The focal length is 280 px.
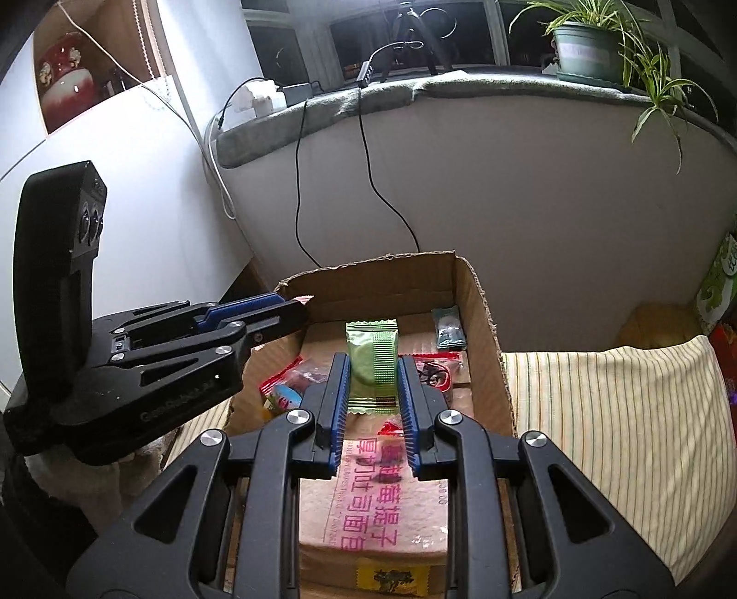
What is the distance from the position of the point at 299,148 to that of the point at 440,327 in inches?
15.19

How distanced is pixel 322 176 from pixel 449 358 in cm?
38.1

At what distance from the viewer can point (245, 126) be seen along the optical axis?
0.433 metres

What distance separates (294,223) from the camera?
54.5cm

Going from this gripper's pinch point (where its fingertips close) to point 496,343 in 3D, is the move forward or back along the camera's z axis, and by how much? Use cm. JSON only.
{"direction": "forward", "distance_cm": 2.2}

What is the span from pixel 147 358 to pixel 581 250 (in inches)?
22.88

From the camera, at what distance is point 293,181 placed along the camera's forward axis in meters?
0.479

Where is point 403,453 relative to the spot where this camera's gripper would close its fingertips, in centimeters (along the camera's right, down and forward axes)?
(1.8, 5.5, 1.2)

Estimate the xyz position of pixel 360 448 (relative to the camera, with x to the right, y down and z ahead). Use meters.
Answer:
(-0.006, 0.095, 0.154)

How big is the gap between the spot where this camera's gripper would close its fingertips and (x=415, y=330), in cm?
12.2

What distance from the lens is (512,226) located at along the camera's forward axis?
16.87 inches

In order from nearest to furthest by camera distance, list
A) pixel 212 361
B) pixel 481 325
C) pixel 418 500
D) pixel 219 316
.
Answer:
pixel 212 361 → pixel 418 500 → pixel 219 316 → pixel 481 325

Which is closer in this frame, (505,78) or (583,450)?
(583,450)

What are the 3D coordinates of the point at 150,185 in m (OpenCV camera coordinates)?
(-0.411, -0.197, 0.388)

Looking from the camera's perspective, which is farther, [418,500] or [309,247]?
[309,247]

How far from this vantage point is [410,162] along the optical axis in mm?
407

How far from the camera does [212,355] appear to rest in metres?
0.096

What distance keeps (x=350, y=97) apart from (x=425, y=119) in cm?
11.7

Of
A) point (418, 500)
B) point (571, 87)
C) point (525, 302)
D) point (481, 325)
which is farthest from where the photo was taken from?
point (525, 302)

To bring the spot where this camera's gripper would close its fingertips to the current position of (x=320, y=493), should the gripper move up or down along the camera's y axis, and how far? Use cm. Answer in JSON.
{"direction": "down", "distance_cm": 8.3}

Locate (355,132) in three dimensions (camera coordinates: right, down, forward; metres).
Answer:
(-0.023, -0.246, 0.393)

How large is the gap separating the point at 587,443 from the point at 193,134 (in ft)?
2.503

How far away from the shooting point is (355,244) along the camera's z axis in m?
0.542

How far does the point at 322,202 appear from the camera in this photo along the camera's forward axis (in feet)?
1.621

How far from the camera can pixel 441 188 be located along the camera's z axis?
1.388 ft

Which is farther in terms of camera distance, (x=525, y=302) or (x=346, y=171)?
(x=525, y=302)

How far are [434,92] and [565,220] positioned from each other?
292 mm
